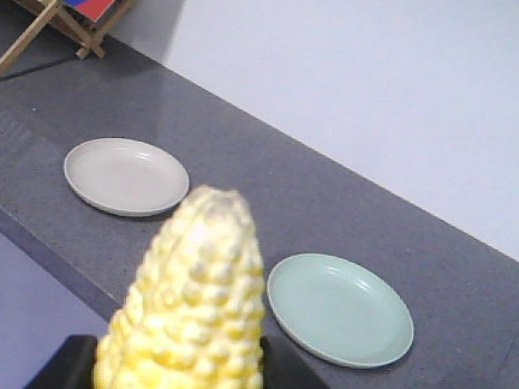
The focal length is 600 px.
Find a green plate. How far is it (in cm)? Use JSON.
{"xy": [332, 305], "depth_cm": 81.9}
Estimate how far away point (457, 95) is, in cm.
97.2
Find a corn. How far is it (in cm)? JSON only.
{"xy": [177, 370], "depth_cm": 10.0}
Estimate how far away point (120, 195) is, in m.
0.923
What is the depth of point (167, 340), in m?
0.101
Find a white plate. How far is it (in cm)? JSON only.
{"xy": [126, 178], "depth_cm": 95.7}
